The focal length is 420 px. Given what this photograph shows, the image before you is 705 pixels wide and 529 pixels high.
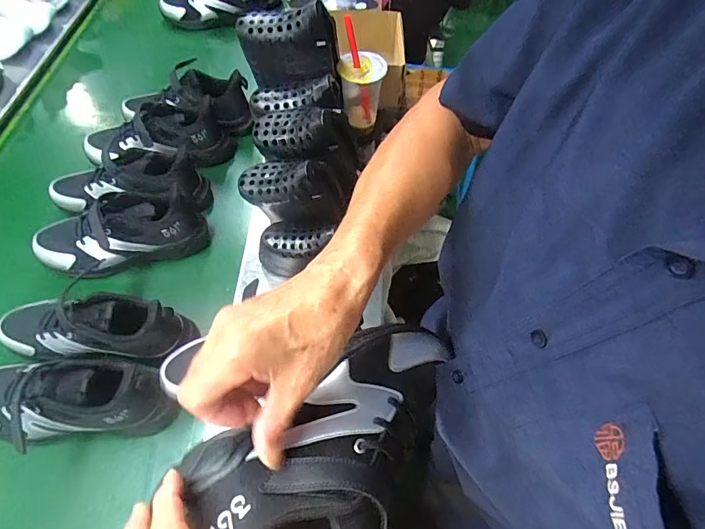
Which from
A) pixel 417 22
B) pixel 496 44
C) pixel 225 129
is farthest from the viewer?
pixel 417 22

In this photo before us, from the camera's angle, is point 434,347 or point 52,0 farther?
point 52,0

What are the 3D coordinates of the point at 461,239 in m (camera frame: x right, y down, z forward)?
(0.107, -0.024, 0.406)

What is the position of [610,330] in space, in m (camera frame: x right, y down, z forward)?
(0.134, 0.034, 0.216)

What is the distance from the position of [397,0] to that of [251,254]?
85.8 cm

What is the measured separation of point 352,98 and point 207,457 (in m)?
0.702

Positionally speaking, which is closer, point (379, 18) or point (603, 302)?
point (603, 302)

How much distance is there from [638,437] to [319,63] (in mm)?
709

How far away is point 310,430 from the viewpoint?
303mm

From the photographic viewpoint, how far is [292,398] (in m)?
0.270

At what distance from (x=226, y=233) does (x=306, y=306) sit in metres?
0.546

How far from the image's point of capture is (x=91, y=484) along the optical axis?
53.6 centimetres

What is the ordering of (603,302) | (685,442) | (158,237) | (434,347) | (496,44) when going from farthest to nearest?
(158,237) > (434,347) > (496,44) > (603,302) > (685,442)

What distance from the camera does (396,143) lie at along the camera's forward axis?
1.160ft

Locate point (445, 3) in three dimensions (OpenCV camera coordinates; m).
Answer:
(0.285, -0.800, 1.276)

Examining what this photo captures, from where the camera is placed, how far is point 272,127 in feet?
1.996

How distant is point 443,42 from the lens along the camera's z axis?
2120mm

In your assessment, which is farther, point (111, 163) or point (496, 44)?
point (111, 163)

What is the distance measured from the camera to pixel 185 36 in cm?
103.0

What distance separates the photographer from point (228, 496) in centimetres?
27.2

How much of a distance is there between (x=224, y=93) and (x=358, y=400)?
697 mm

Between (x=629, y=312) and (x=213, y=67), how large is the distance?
109.3 centimetres

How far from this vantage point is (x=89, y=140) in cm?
78.5
